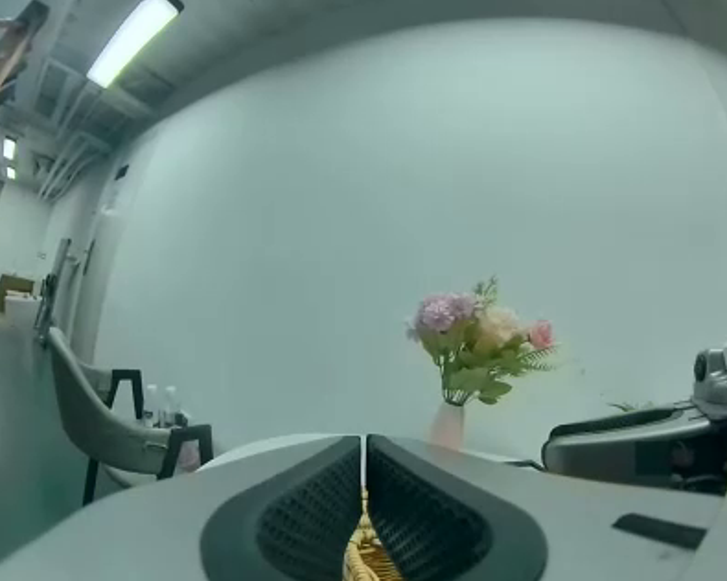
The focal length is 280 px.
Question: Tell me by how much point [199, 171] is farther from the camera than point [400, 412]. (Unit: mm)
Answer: The distance from the camera to point [199, 171] minus the distance to point [400, 412] comes out to 660 millimeters.

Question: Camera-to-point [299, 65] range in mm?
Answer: The image puts point [299, 65] at a depth of 1213 millimeters.

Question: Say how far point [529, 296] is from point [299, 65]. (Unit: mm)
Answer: Point [529, 296] and point [299, 65] are 1516 millimeters apart.

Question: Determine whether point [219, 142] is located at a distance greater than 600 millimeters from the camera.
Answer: Yes

